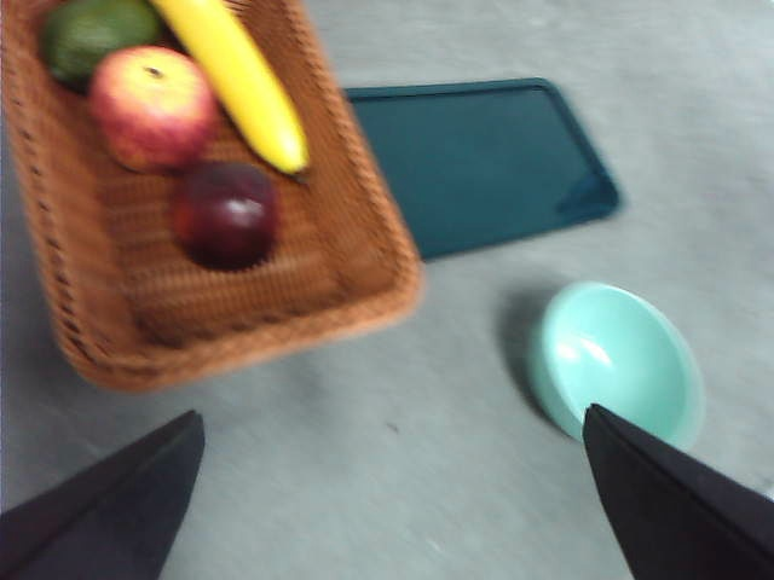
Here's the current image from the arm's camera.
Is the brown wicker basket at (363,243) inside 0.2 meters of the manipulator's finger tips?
no
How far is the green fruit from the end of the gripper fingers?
around 0.336 meters
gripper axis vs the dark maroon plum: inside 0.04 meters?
no
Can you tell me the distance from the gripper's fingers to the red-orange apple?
around 0.268 meters
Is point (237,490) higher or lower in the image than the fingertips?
lower
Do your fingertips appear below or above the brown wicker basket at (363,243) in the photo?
below
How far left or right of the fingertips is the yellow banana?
left by 0.106 meters
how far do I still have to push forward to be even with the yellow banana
around 0.285 meters
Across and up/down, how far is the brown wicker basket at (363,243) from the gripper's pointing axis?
left by 0.023 meters; down by 0.026 meters
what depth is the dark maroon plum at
around 0.307 meters
